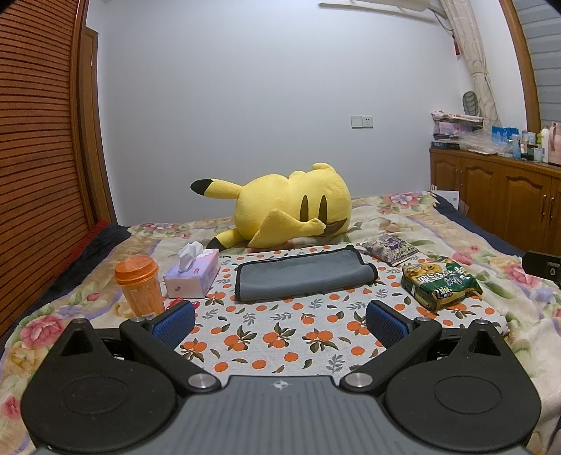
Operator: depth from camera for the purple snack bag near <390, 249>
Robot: about 641 mm
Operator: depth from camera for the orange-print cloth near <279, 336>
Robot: about 414 mm
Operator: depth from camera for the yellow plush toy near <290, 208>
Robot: about 834 mm
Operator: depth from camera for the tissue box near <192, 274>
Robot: about 539 mm
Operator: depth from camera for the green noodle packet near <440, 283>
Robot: about 434 mm
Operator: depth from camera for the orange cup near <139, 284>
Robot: about 388 mm
